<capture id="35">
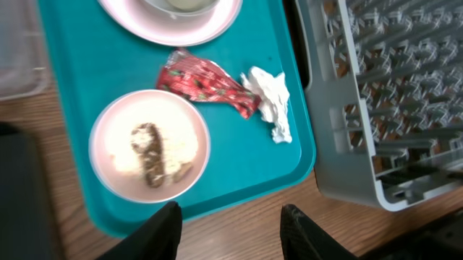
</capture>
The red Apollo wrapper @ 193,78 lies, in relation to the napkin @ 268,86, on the left side of it in the image.
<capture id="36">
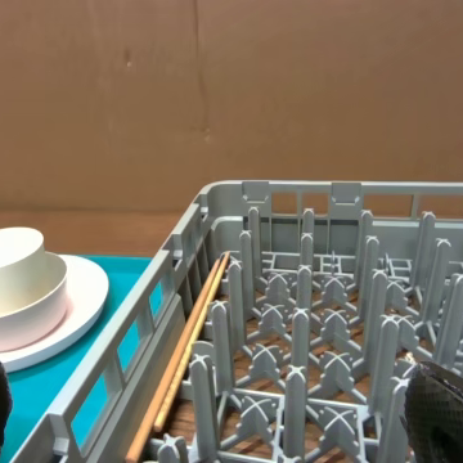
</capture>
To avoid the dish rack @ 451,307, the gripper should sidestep left.
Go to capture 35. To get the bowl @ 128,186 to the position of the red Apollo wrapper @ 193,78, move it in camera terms 0.065 meters to the right, 0.124 meters up and 0.035 meters forward.
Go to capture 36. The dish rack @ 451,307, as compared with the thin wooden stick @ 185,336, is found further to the right in the image.
